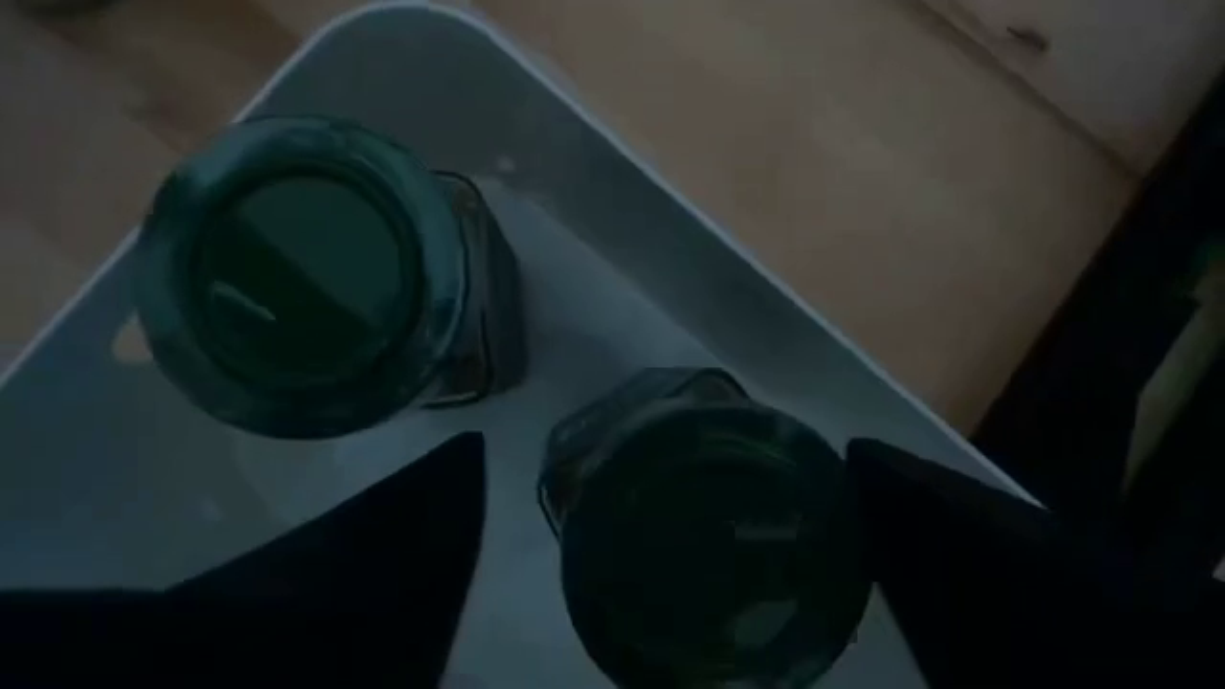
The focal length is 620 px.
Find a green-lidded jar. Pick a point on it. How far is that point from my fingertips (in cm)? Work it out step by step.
Where the fingertips would meet: pixel (677, 453), depth ≈ 10.9 cm
Green-lidded jar: pixel (330, 307), depth ≈ 8.3 cm
Ahead = object depth - fingertip depth = 8.3 - 10.9 = -2.6 cm
Right of the fingertips ≈ -4.9 cm
Down from the fingertips ≈ -2.4 cm
Straight-line distance = √(ahead² + right² + down²) = √((-2.6)² + (-4.9)² + (-2.4)²) = 6.0 cm
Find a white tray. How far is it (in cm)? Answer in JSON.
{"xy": [142, 490], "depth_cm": 18.4}
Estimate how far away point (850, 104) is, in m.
0.20
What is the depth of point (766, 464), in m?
0.09
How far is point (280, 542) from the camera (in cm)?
6.4
